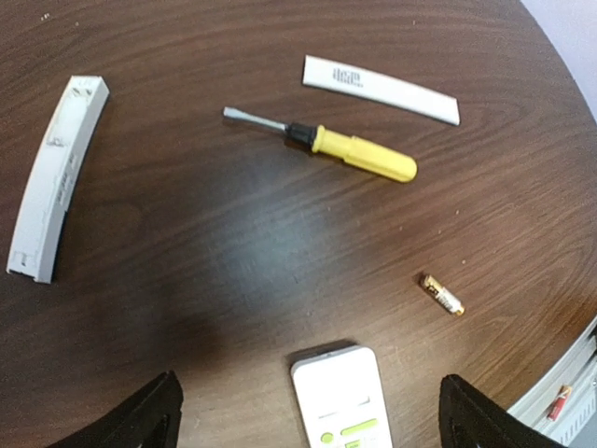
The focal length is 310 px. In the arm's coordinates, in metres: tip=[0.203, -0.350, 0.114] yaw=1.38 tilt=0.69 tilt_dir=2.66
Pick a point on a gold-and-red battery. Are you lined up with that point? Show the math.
Gold-and-red battery: pixel (554, 411)
Where the gripper would land if lowered vertically: (273, 350)
Offset right in the picture ≈ 0.294 m
Offset up in the picture ≈ -0.104 m
Picture right, in the arm's axes = (cos(yaw), sin(yaw)) = (cos(1.38), sin(1.38)) = (0.190, 0.982)
Picture up, in the arm's axes = (-sin(yaw), cos(yaw)) = (-0.982, 0.190)
Move = offset right × picture right + offset up × picture up = 0.294 × (0.190, 0.982) + (-0.104) × (-0.982, 0.190) = (0.158, 0.269) m
Goal = tip + move = (0.203, -0.350) + (0.158, 0.269) = (0.361, -0.081) m
Length of the move = √(0.158² + 0.269²) = 0.312 m
Lined up (within 0.02 m)? 0.312 ≥ 0.02, so no
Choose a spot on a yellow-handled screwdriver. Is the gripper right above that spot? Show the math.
Yellow-handled screwdriver: pixel (374, 158)
Where the gripper would land if lowered vertically: (273, 350)
Offset right in the picture ≈ 0.068 m
Offset up in the picture ≈ 0.132 m
Picture right, in the arm's axes = (cos(yaw), sin(yaw)) = (cos(1.38), sin(1.38)) = (0.190, 0.982)
Picture up, in the arm's axes = (-sin(yaw), cos(yaw)) = (-0.982, 0.190)
Move = offset right × picture right + offset up × picture up = 0.068 × (0.190, 0.982) + 0.132 × (-0.982, 0.190) = (-0.117, 0.092) m
Goal = tip + move = (0.203, -0.350) + (-0.117, 0.092) = (0.086, -0.258) m
Length of the move = √((-0.117)² + 0.092²) = 0.149 m
Lined up (within 0.02 m)? 0.149 ≥ 0.02, so no
